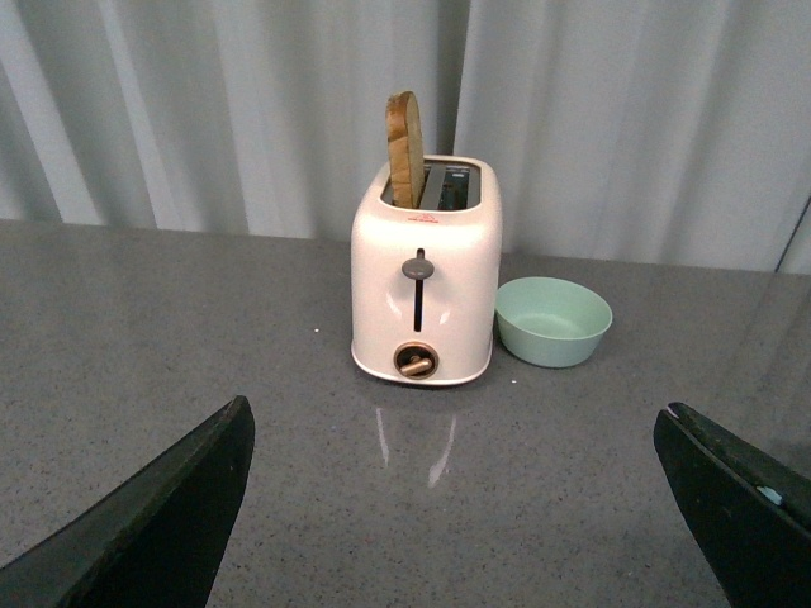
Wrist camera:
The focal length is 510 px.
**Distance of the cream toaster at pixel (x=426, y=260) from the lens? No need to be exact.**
38 cm.

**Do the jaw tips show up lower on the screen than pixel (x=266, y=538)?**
No.

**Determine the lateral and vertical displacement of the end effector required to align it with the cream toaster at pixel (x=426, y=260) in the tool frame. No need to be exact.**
Right: 1 cm, down: 9 cm.

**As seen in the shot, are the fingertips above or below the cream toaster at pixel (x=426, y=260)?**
Below.

